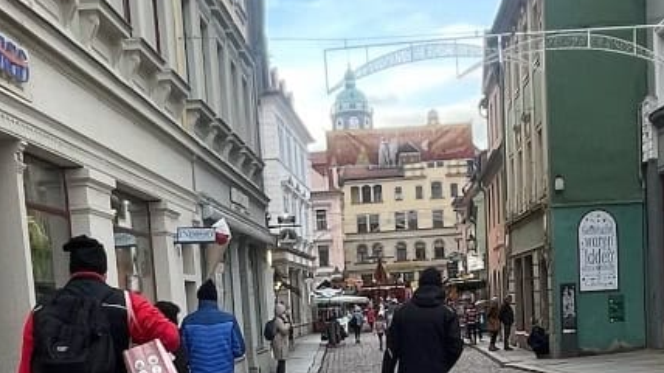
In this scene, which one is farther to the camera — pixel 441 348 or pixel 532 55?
pixel 532 55

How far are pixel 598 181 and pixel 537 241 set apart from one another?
4.22 meters

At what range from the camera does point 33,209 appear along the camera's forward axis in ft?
28.0

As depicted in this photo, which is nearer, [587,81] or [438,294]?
[438,294]

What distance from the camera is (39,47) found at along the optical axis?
8.35 meters

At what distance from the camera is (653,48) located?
20.8 m

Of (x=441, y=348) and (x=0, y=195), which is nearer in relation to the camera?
(x=441, y=348)

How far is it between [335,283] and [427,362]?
67.7 m

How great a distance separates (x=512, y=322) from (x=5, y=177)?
23006mm

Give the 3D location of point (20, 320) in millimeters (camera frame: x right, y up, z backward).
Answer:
(-2939, -1290, -7773)

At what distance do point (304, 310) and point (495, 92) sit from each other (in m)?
15.4

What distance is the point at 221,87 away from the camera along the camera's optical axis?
731 inches

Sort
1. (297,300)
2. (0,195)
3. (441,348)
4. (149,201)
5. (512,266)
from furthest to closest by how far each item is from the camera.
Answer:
(297,300) → (512,266) → (149,201) → (0,195) → (441,348)

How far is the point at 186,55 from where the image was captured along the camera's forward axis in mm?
15117

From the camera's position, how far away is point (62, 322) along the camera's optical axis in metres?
3.87

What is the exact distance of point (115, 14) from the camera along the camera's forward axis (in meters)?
10.5

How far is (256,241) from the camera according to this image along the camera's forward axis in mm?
21928

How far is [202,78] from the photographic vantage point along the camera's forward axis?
53.7 feet

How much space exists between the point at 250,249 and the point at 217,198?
16.7 ft

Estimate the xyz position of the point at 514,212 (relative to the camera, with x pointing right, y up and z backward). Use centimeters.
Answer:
(699, -100, -3009)

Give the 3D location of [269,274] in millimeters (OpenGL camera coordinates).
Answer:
(-1939, -2799, -25358)

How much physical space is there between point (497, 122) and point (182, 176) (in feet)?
83.9

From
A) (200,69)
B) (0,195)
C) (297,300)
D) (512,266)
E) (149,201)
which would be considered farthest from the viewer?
(297,300)
